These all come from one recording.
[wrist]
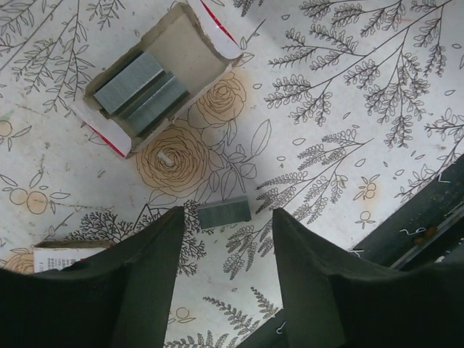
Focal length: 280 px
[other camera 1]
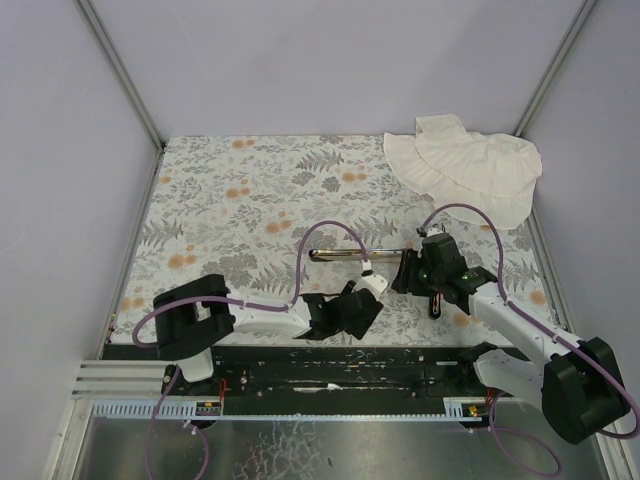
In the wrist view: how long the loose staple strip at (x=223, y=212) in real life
Approximately 1.1 inches

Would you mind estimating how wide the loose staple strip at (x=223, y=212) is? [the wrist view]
Approximately 0.5 inches

